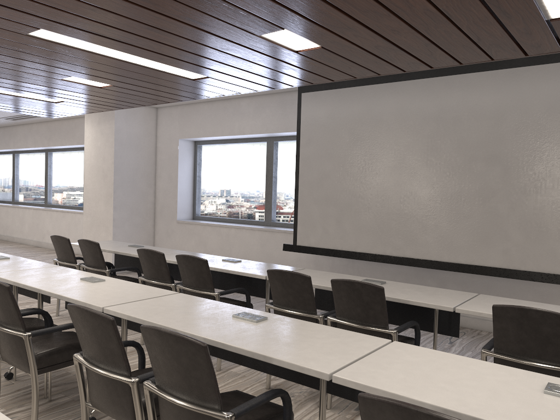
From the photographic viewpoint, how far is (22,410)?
10.4ft

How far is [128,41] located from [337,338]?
2.39 meters

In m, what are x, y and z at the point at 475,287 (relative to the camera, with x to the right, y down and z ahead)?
(2.21, 0.87, 5.48)

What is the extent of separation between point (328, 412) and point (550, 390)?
181cm

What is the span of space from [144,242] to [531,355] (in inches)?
286

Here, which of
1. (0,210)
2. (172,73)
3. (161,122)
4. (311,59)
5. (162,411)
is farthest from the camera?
(0,210)

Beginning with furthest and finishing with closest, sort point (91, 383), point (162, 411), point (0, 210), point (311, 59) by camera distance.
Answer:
point (0, 210), point (311, 59), point (91, 383), point (162, 411)

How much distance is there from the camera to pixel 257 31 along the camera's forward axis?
3007mm

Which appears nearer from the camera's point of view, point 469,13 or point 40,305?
point 469,13

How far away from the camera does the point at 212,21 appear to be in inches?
112

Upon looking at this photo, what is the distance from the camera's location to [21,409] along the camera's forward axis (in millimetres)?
3182

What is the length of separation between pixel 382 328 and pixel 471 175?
2.50 m

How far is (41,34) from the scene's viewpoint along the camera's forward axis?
3.23 m

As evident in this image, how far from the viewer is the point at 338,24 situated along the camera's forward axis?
9.30ft

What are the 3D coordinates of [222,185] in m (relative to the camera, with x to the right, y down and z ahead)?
(-0.99, -0.44, 8.41)

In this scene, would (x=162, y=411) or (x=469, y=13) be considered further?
(x=469, y=13)

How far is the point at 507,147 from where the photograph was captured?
15.3 ft

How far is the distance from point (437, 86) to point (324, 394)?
3834 mm

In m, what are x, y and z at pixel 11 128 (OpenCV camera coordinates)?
(-6.80, -2.06, 12.26)

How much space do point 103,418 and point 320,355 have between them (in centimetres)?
180

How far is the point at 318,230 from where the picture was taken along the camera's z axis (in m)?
5.98

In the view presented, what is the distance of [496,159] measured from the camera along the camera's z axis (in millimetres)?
4729

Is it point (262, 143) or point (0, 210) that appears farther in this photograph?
point (0, 210)
